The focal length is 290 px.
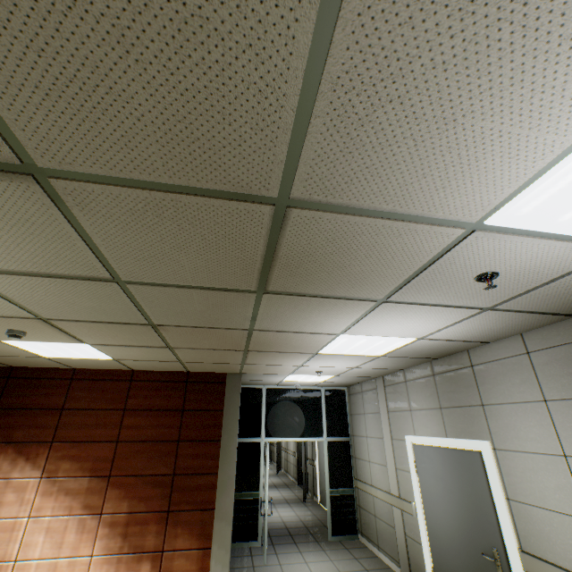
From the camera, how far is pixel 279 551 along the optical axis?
588cm

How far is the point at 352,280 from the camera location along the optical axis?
2008mm

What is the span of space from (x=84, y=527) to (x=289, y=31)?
6455 millimetres

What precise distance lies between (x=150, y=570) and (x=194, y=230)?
559 cm

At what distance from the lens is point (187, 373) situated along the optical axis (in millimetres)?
5562

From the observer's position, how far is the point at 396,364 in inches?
191

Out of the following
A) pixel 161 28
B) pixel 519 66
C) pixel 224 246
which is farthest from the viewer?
pixel 224 246

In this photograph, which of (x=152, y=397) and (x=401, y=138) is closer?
(x=401, y=138)

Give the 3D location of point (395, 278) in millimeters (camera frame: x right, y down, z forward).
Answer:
(759, -53, 1982)

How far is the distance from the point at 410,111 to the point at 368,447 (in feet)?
23.3

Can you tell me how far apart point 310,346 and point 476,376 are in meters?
2.23

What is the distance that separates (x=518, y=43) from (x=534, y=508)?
13.6ft

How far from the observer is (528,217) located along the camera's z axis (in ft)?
4.58

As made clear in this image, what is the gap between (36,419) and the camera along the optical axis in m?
4.83

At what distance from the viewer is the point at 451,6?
0.69 meters

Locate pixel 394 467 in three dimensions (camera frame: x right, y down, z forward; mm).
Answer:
(2042, 3421, 5379)

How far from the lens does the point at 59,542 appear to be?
4258mm

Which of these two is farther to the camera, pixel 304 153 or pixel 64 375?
pixel 64 375

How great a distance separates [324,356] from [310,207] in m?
3.28

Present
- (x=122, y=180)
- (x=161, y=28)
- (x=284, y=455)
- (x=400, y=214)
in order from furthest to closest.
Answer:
(x=284, y=455) → (x=400, y=214) → (x=122, y=180) → (x=161, y=28)

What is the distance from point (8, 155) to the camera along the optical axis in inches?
42.2

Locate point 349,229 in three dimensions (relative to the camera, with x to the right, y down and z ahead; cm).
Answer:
(33, -29, 148)

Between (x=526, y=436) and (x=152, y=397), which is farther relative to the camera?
(x=152, y=397)
